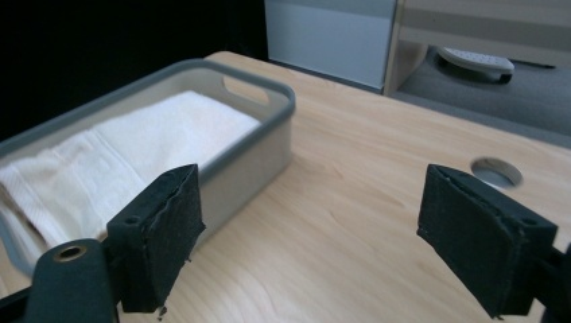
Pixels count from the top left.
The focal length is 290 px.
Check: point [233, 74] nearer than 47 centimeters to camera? Yes
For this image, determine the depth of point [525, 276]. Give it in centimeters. 6.2 centimeters
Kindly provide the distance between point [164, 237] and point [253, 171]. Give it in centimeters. 22.1 centimeters
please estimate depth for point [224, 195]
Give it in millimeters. 267 millimeters
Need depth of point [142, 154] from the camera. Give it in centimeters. 29.7 centimeters
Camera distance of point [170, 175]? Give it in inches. 3.4 inches
